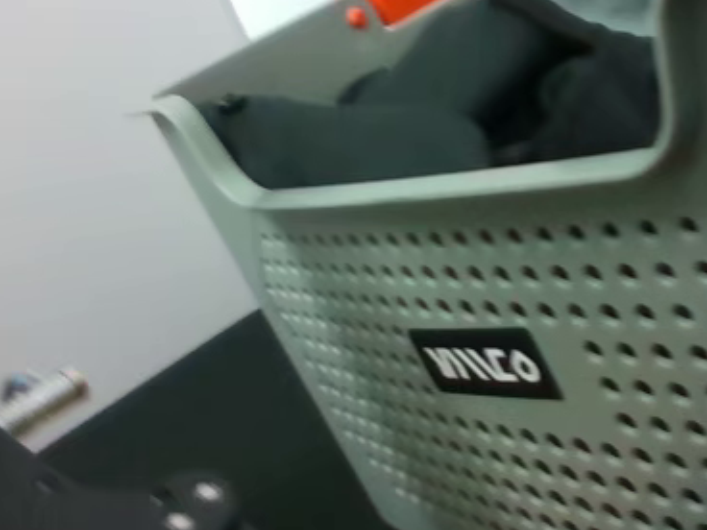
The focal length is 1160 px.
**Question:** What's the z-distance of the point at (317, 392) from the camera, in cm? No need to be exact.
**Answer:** 44 centimetres

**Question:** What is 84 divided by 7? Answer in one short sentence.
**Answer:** 84 divided by 7 is 12.

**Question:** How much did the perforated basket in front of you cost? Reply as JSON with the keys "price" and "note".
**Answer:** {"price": null, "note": "A photo can't show what the basket cost, so I can't tell."}

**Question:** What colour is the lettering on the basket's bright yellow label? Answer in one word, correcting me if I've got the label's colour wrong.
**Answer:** Black-label

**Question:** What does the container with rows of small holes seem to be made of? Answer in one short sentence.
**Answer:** It seems to be made of moulded plastic.

